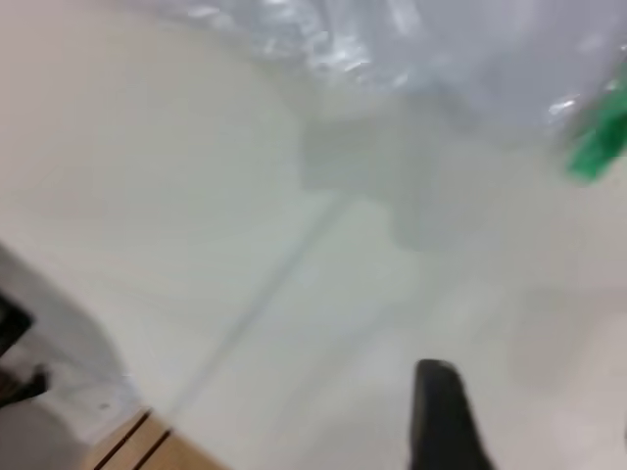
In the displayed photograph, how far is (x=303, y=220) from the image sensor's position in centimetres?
20.3

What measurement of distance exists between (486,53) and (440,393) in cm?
10.1

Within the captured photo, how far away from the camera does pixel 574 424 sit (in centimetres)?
23.7

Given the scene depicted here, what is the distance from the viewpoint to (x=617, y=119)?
168 millimetres

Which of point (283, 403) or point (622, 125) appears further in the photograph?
point (283, 403)

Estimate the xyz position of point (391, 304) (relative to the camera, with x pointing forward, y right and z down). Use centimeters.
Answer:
(21.7, 3.0, 2.3)

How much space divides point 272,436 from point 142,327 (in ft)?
0.249

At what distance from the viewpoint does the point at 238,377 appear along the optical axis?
247mm

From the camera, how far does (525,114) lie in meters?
0.173

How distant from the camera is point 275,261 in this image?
214 millimetres

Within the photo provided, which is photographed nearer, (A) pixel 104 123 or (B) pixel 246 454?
(A) pixel 104 123

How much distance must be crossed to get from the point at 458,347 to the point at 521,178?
7.1 cm

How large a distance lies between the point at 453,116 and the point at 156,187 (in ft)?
0.329

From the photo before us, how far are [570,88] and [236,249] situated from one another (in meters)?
0.118

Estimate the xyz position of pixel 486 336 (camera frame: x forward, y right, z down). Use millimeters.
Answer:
(220, 65, 35)

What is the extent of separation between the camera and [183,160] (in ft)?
0.646

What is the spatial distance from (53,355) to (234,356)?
7.9 cm

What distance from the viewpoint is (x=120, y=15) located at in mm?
175

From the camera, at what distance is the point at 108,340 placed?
9.63 inches

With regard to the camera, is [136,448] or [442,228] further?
[136,448]

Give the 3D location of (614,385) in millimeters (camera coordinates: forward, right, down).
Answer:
(224, 114, 54)
